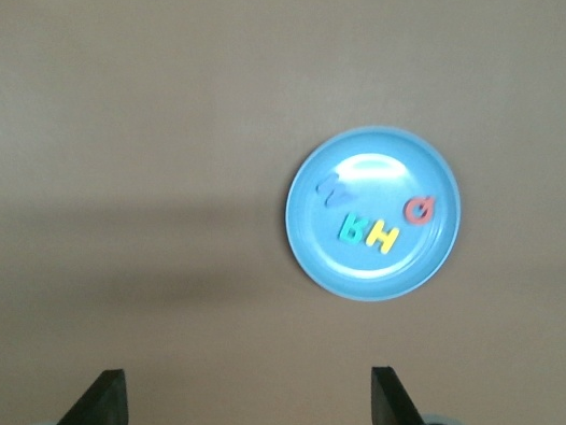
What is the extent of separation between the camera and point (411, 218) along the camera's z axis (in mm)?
489

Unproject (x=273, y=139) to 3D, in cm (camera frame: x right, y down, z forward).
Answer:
(-1.1, -8.5, 48.6)

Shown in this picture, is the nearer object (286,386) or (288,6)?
(288,6)

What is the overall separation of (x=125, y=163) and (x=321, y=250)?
0.252 meters

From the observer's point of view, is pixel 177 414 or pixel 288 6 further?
pixel 177 414

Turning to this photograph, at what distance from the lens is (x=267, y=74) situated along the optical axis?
1.564 ft

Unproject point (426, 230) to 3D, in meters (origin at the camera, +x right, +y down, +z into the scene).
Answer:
(0.170, 0.022, 0.494)

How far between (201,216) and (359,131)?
0.679ft

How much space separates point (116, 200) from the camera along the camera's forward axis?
0.491m

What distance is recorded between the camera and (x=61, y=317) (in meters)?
0.509

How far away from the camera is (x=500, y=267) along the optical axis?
1.665 ft

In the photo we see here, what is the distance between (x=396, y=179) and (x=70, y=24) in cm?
41.1

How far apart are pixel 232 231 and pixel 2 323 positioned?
0.313m

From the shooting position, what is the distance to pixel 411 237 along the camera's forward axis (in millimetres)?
496

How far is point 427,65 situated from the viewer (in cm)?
47.8

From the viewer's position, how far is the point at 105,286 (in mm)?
504
